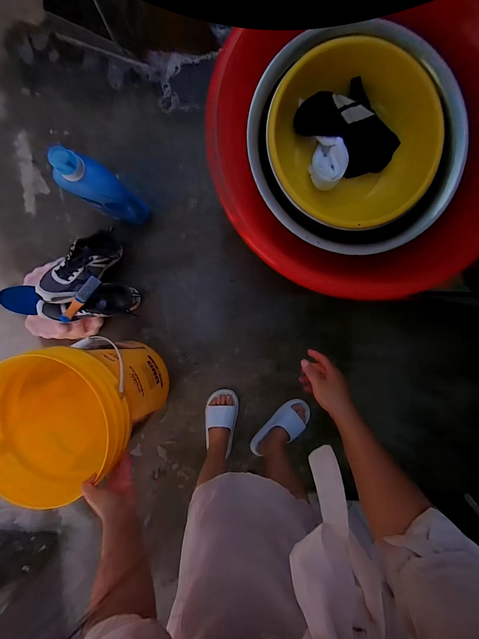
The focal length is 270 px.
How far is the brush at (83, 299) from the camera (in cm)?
80.8
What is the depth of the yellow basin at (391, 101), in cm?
61.9
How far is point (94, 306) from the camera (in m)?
0.813
